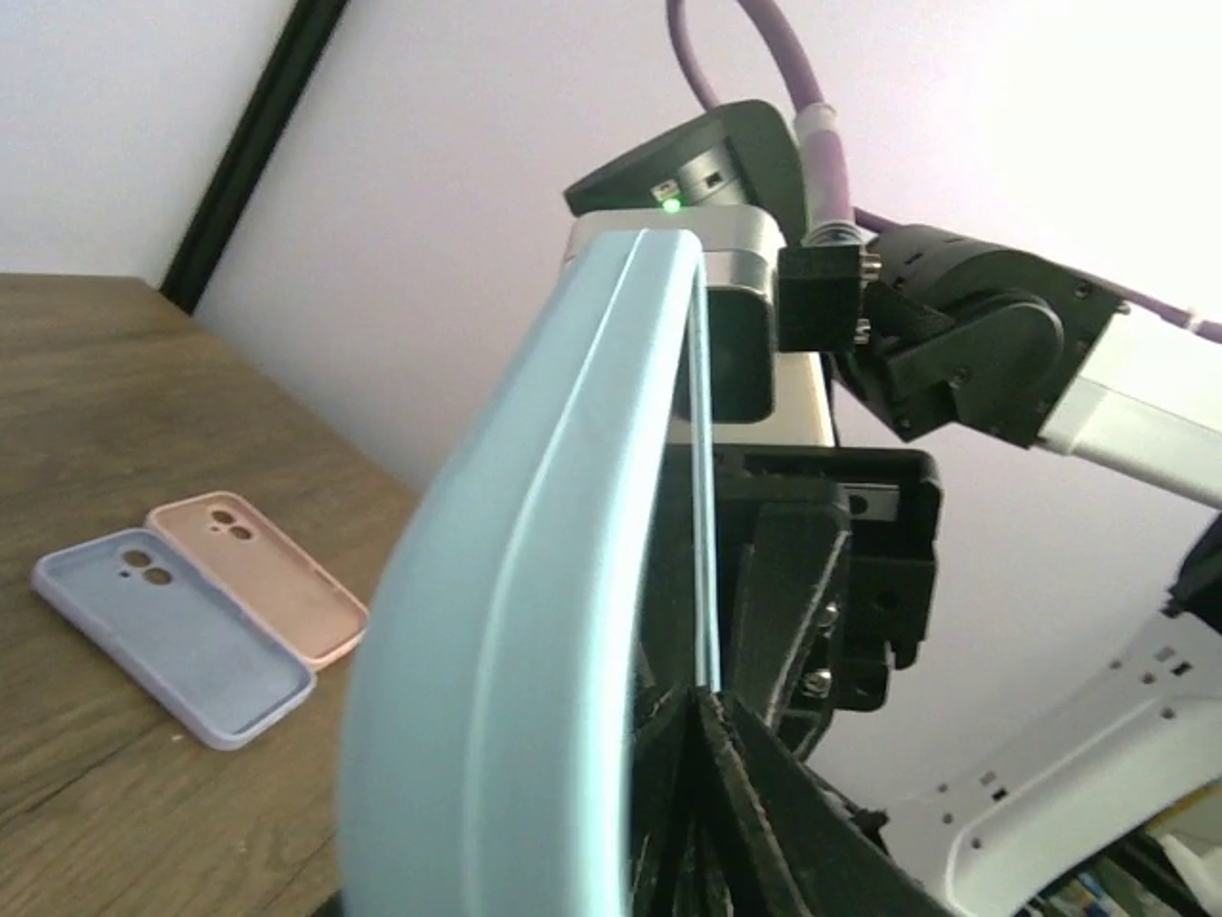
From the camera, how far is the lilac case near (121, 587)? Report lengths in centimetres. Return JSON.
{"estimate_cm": 42.6}
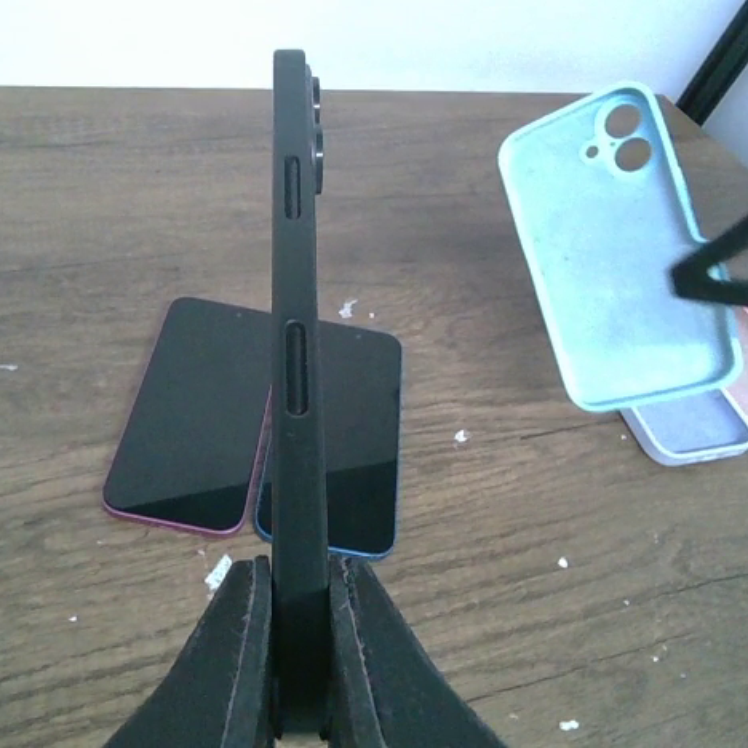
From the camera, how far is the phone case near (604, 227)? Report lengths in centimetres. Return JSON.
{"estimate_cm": 31.5}
